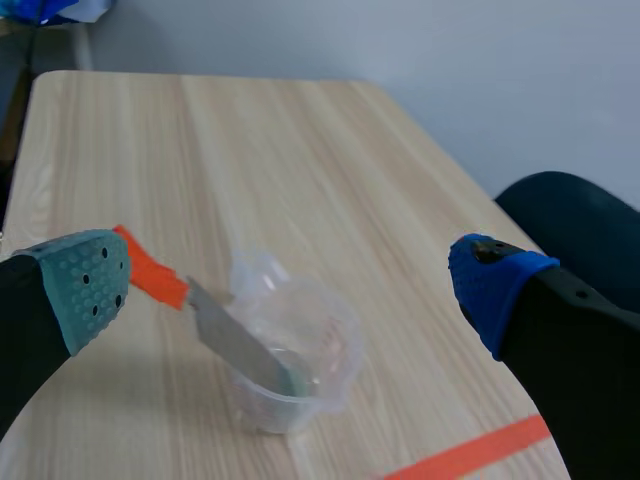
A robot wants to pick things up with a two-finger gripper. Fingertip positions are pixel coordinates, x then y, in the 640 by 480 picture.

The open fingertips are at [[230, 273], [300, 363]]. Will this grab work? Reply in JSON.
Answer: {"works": true}

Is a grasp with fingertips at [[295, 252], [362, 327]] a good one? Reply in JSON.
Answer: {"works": false, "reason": "slips"}

